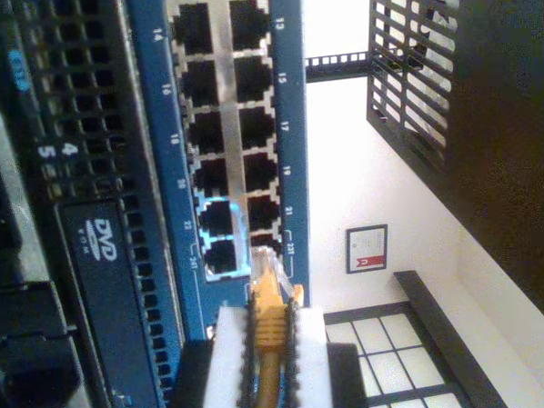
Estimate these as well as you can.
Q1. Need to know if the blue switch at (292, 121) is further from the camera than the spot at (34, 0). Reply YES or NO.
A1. YES.

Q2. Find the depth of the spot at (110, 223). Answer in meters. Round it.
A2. The estimated depth of the spot at (110, 223) from the camera is 0.15 meters.

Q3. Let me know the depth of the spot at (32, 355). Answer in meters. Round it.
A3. Seen from the camera, the spot at (32, 355) lies at a depth of 0.16 meters.

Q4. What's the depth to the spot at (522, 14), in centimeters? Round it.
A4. Measured from the camera, the spot at (522, 14) is 29 centimeters away.

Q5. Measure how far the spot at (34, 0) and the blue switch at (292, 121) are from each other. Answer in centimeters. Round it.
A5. The direct distance between the spot at (34, 0) and the blue switch at (292, 121) works out to 7 centimeters.

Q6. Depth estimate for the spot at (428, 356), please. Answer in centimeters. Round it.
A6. Looking through the camera, the spot at (428, 356) is about 401 centimeters away.

